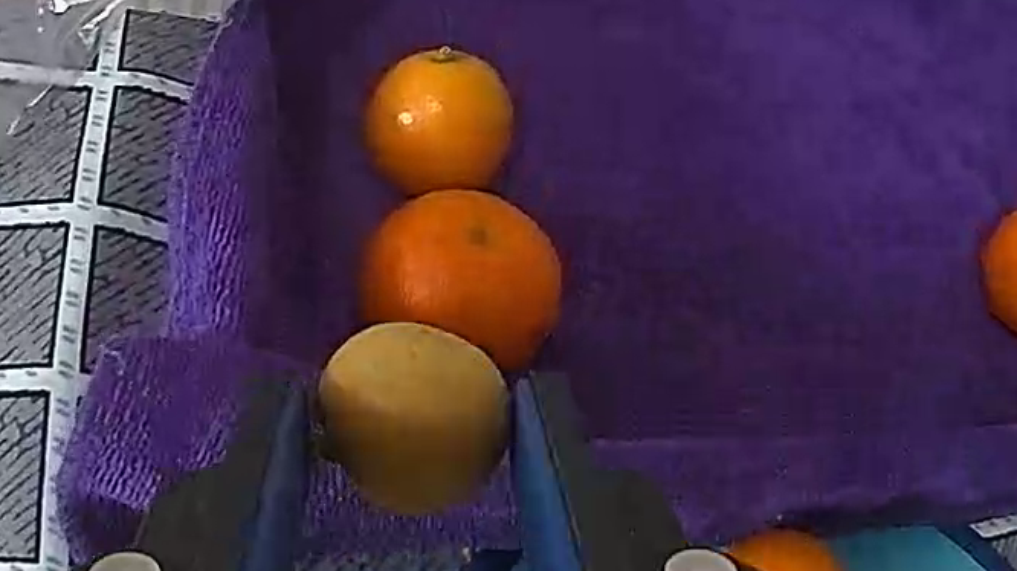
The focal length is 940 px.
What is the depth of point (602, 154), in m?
0.246
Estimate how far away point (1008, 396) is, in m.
0.230
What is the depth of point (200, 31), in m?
0.239
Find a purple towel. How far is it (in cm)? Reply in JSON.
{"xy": [726, 78], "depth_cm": 28.0}
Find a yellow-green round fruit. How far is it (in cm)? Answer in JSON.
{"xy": [413, 414], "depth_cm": 11.9}
